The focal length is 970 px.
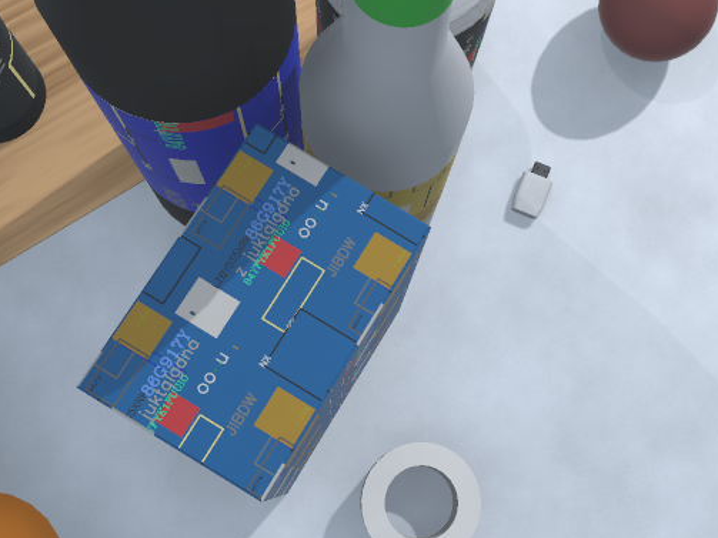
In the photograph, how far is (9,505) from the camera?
389mm

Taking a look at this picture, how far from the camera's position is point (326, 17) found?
387 millimetres

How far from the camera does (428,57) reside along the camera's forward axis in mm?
277

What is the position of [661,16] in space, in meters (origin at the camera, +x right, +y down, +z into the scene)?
(0.138, -0.115, 0.436)

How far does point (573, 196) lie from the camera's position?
0.468m

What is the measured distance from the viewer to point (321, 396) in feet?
0.945

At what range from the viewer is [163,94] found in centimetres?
28.9

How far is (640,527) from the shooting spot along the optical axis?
43.6 cm

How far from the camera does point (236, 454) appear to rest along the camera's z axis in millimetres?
284

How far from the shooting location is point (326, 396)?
288 millimetres
